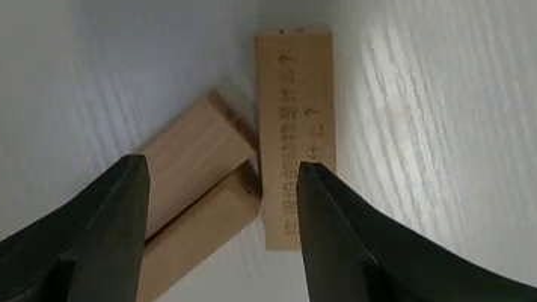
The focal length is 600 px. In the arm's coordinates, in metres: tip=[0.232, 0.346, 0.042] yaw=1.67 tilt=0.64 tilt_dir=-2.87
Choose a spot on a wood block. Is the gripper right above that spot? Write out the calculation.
Wood block: pixel (296, 58)
Spot straight below the gripper: (235, 127)
Offset right in the picture ~ 0.019 m
Offset up in the picture ~ 0.023 m
Picture right, in the arm's axes = (cos(yaw), sin(yaw)) = (cos(1.67), sin(1.67)) = (-0.099, 0.995)
Picture up, in the arm's axes = (-sin(yaw), cos(yaw)) = (-0.995, -0.099)
Move = offset right * picture right + offset up * picture up = 0.019 * (-0.099, 0.995) + 0.023 * (-0.995, -0.099) = (-0.025, 0.017) m
New position = tip + move = (0.232, 0.346) + (-0.025, 0.017) = (0.207, 0.363) m
Length of the move = sqrt((-0.025)**2 + 0.017**2) = 0.030 m
Lined up (within 0.02 m)? 0.030 >= 0.02, so no
